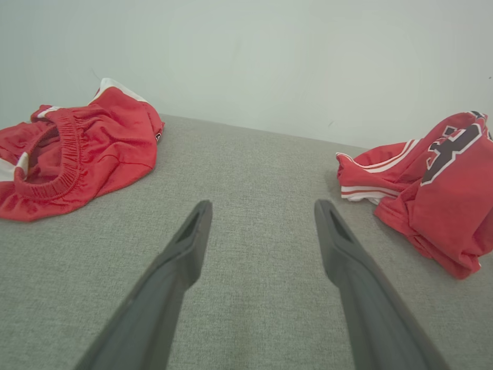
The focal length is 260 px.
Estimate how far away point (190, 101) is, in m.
0.639
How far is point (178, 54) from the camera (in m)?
0.582
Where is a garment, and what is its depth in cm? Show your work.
Position in the image: (437, 178)
Edge pixels: (395, 229), (479, 113)
Size in pixels = sqrt((479 - 395)^2 + (229 - 113)^2) = 143 px
True size: about 14.9 cm
Distance from the camera = focal length * true size / size in pixels = 260 * 14.9 / 143 = 27.1 cm
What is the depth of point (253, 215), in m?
0.268
